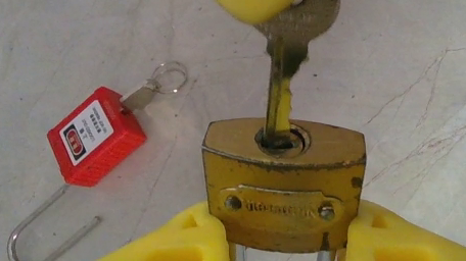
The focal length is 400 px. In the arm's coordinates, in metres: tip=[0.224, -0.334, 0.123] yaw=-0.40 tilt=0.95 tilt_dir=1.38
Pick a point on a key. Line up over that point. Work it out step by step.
Key: at (295, 32)
Going straight down, the gripper lands at: (287, 230)
Offset right in the picture ≈ 0.013 m
Offset up in the picture ≈ 0.027 m
Picture right, in the arm's axes = (cos(yaw), sin(yaw)) = (cos(-0.40), sin(-0.40)) = (0.921, -0.389)
Picture up, in the arm's axes = (-sin(yaw), cos(yaw)) = (0.389, 0.921)
Move = offset right × picture right + offset up × picture up = 0.013 × (0.921, -0.389) + 0.027 × (0.389, 0.921) = (0.022, 0.020) m
Target = tip + move = (0.224, -0.334) + (0.022, 0.020) = (0.246, -0.314) m
Distance to move = √(0.022² + 0.020²) = 0.030 m
Lined up before the move (within 0.02 m)? 0.030 ≥ 0.02, so no
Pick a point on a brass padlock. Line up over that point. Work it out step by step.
Brass padlock: at (283, 185)
Going straight down, the gripper lands at: (287, 230)
Offset right in the picture ≈ 0.007 m
Offset up in the picture ≈ 0.005 m
Picture right, in the arm's axes = (cos(yaw), sin(yaw)) = (cos(-0.40), sin(-0.40)) = (0.921, -0.389)
Picture up, in the arm's axes = (-sin(yaw), cos(yaw)) = (0.389, 0.921)
Move = offset right × picture right + offset up × picture up = 0.007 × (0.921, -0.389) + 0.005 × (0.389, 0.921) = (0.008, 0.002) m
Target = tip + move = (0.224, -0.334) + (0.008, 0.002) = (0.232, -0.332) m
Distance to move = √(0.008² + 0.002²) = 0.008 m
Lined up before the move (within 0.02 m)? 0.008 < 0.02, so yes
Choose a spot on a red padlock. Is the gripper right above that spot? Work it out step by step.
Red padlock: at (94, 136)
Going straight down, the gripper lands at: (287, 230)
Offset right in the picture ≈ -0.136 m
Offset up in the picture ≈ 0.063 m
Picture right, in the arm's axes = (cos(yaw), sin(yaw)) = (cos(-0.40), sin(-0.40)) = (0.921, -0.389)
Picture up, in the arm's axes = (-sin(yaw), cos(yaw)) = (0.389, 0.921)
Move = offset right × picture right + offset up × picture up = -0.136 × (0.921, -0.389) + 0.063 × (0.389, 0.921) = (-0.101, 0.111) m
Target = tip + move = (0.224, -0.334) + (-0.101, 0.111) = (0.123, -0.223) m
Distance to move = √((-0.101)² + 0.111²) = 0.150 m
Lined up (within 0.02 m)? 0.150 ≥ 0.02, so no
